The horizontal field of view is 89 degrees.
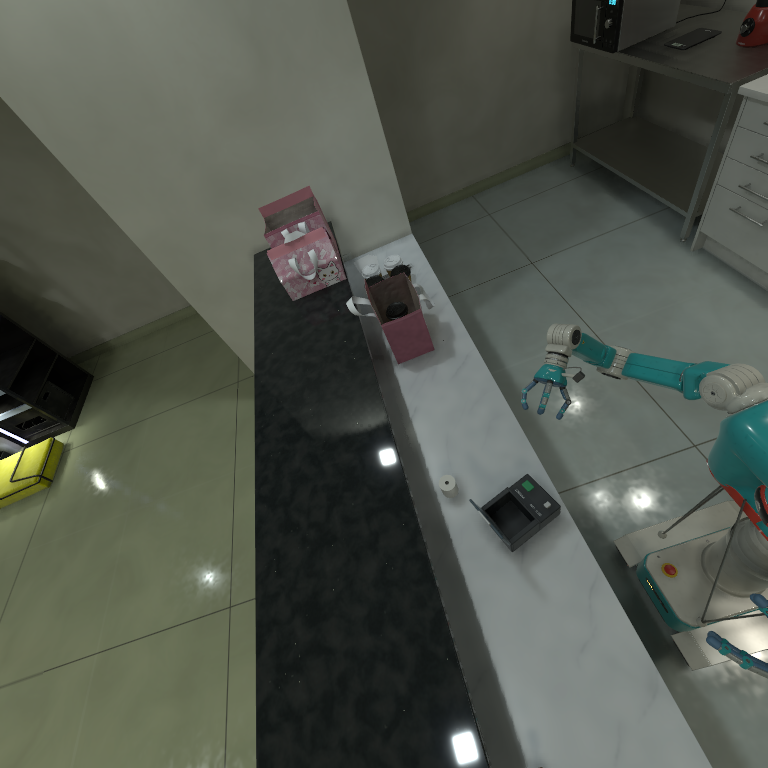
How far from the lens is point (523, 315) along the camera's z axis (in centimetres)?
255.9

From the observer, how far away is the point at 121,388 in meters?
3.48

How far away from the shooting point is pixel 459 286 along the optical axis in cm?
291.6

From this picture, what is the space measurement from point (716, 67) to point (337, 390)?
2.53 meters

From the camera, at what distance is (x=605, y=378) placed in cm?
211.9

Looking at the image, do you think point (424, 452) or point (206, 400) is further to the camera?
point (206, 400)

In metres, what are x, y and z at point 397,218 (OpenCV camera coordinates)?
(0.070, -0.853, 2.000)

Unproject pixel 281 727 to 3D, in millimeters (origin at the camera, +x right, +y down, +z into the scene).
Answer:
(-201, 673, 760)

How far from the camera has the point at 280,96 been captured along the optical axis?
5.008 ft

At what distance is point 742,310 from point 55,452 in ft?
15.74

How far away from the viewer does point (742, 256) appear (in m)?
2.13

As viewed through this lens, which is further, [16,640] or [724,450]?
[16,640]

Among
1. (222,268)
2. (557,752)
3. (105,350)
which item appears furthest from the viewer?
(105,350)

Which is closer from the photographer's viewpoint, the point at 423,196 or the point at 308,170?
the point at 308,170

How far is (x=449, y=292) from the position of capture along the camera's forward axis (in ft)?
9.55

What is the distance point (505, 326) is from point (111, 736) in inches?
117.69

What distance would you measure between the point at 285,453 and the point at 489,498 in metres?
0.62

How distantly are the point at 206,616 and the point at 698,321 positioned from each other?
3.09 metres

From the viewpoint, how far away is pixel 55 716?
1.95m

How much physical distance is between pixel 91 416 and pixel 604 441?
391.0cm

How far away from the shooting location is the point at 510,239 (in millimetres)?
3059

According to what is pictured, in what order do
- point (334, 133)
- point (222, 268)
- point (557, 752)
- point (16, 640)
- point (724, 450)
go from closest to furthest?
point (557, 752) → point (724, 450) → point (334, 133) → point (222, 268) → point (16, 640)

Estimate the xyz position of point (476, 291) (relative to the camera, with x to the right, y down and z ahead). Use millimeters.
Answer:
(675, -675, 2829)
